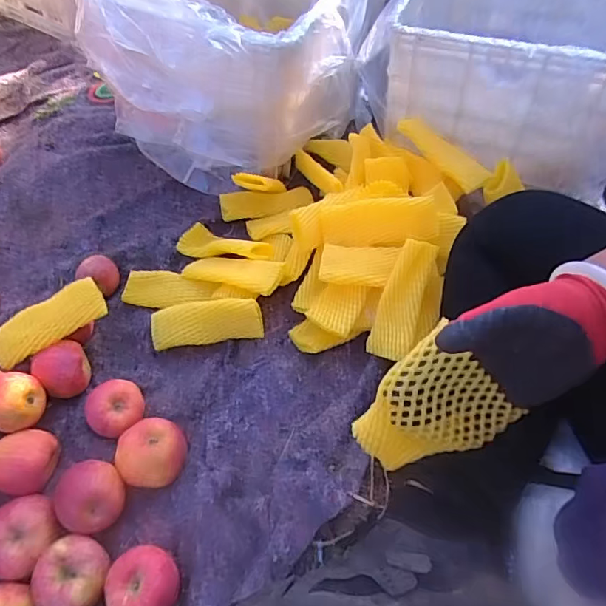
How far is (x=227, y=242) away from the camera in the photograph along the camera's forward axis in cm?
73.3

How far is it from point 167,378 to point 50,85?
815 millimetres

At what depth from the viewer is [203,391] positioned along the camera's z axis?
65.8cm

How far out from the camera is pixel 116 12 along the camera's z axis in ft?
2.103

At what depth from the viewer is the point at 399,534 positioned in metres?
0.520

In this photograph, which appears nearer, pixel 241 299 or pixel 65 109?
pixel 241 299

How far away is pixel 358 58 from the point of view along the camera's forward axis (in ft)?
2.511

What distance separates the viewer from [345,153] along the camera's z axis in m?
0.889

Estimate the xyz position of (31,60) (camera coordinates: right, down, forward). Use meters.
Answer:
(-0.665, -0.592, 1.142)

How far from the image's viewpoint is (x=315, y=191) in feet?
2.728

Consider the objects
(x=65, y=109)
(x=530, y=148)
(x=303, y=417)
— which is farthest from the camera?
(x=65, y=109)

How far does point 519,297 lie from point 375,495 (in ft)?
1.017

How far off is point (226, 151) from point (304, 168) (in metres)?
0.144

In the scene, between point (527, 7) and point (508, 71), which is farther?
point (527, 7)

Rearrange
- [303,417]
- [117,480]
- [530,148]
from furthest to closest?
[530,148] > [303,417] > [117,480]

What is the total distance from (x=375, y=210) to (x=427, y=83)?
0.234 meters

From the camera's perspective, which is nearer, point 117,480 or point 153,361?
point 117,480

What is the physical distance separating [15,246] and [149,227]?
9.04 inches

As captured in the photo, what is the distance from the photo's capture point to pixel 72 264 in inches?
29.81

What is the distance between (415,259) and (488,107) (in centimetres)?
28.8

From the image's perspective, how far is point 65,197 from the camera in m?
0.853

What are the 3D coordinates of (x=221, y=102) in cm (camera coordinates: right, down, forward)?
(-11.4, -28.0, 66.4)

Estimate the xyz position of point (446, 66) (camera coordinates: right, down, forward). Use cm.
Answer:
(20.4, -33.6, 68.3)
